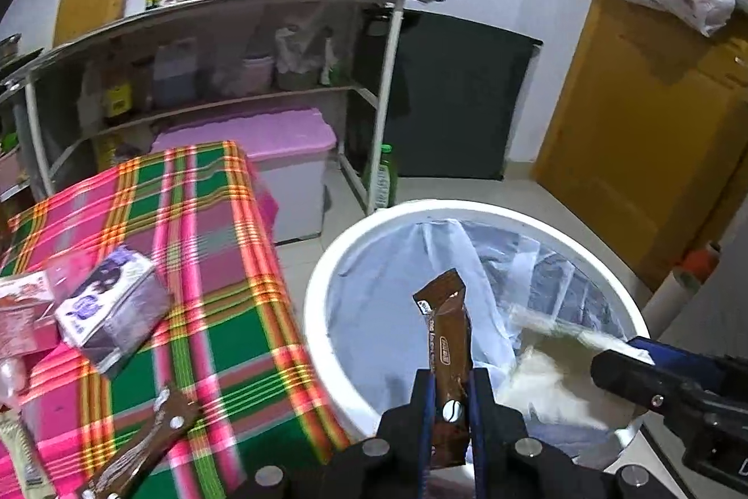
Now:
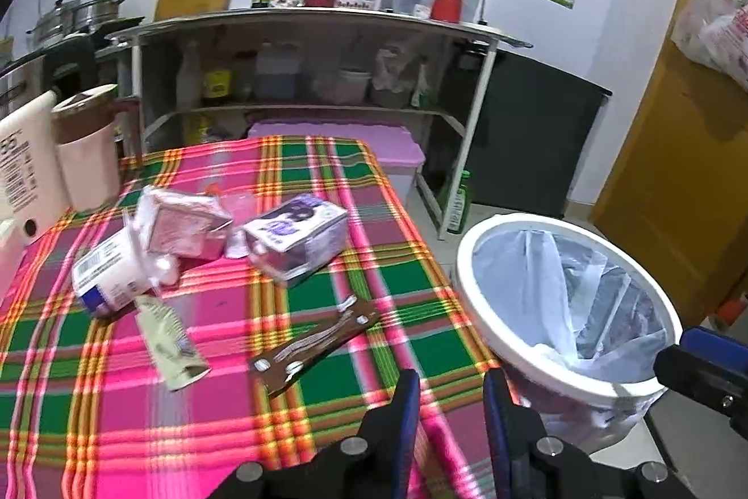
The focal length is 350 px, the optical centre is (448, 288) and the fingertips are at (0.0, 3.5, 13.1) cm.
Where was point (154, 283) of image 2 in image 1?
[9, 392]
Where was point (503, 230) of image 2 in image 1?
[394, 227]
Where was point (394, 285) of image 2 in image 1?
[222, 355]
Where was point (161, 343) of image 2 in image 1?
[19, 468]
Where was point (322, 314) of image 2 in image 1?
[141, 414]
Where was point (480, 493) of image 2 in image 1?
out of view
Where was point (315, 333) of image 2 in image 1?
[131, 448]
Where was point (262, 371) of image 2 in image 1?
out of view
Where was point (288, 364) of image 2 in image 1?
[107, 495]
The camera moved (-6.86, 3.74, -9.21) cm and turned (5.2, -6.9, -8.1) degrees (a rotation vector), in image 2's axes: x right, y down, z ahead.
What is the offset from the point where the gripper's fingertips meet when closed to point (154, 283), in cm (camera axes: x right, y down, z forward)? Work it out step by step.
Same point in image 1: (9, 392)
Lens distortion: too large to triangulate
Estimated depth ≈ 18.2 cm
Right of the camera ≈ -20.7 cm
Down from the camera ≈ -0.4 cm
Offset = (right, down, depth) - fingertips = (-20.7, -0.4, 18.2) - (0.0, 3.5, 13.1) = (-20.7, -3.9, 5.1) cm
Would closing now pinch that exact spot? no
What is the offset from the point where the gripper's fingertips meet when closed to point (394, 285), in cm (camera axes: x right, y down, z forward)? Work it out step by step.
Same point in image 1: (222, 355)
Lens distortion: too large to triangulate
Estimated depth ≈ 26.5 cm
Right of the camera = (x - centre x) × depth / focal length = (394 - 448) × 26.5 / 350 = -4.1 cm
Down from the camera = (y - centre y) × depth / focal length = (285 - 288) × 26.5 / 350 = -0.2 cm
Offset = (right, down, depth) - fingertips = (-4.1, -0.2, 26.5) - (0.0, 3.5, 13.1) = (-4.1, -3.7, 13.4) cm
Would closing now pinch that exact spot? no
